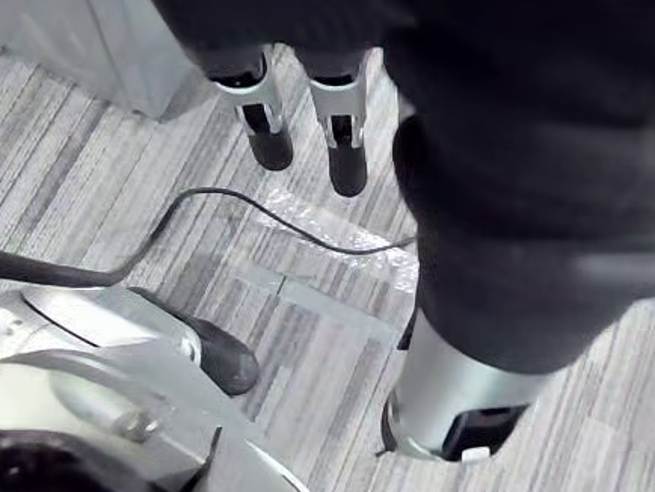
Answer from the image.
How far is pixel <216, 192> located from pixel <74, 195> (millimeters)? 163 mm
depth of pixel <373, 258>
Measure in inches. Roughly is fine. 27 in
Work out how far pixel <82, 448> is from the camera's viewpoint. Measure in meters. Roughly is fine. 0.20 m
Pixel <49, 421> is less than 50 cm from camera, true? Yep
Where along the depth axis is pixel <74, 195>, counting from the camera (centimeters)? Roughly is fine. 63 cm
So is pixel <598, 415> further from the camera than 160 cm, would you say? Nope
